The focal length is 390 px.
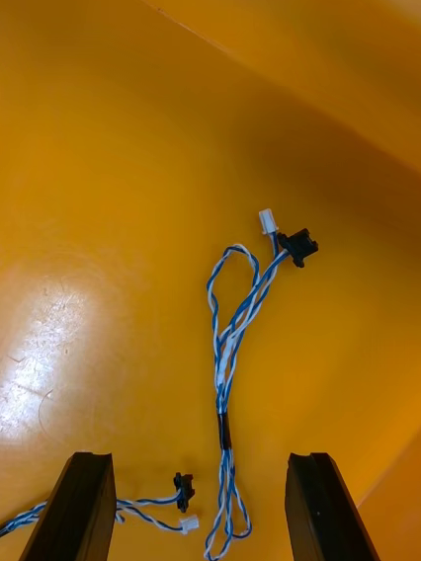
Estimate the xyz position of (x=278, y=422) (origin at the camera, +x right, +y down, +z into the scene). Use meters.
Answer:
(0.029, 0.060, 0.167)

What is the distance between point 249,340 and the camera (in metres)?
0.157

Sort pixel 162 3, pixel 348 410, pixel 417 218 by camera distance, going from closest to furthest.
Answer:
pixel 162 3, pixel 417 218, pixel 348 410

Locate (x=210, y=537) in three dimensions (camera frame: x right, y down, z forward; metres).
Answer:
(0.000, 0.121, 0.184)

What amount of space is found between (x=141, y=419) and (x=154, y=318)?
1.82 inches

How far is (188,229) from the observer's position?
0.475ft

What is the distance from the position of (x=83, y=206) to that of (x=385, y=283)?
4.66 inches

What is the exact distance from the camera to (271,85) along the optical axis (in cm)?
13.2

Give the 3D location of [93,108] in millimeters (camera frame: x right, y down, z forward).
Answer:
(-41, -60, 133)

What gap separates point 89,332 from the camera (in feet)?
0.507

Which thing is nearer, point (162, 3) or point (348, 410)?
point (162, 3)

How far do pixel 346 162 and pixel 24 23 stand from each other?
0.119 metres

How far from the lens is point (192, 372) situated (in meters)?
0.160

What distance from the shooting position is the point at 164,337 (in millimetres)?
156

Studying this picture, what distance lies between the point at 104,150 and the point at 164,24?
0.151 ft

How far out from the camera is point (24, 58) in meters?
0.129

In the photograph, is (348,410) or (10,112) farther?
(348,410)

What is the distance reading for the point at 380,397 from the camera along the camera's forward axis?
0.541 ft

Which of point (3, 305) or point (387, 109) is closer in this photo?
point (387, 109)

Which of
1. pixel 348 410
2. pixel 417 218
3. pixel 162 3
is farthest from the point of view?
pixel 348 410

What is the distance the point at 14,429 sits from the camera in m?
0.166

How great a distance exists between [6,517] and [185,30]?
21.7cm

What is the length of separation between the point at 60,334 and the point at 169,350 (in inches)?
1.72
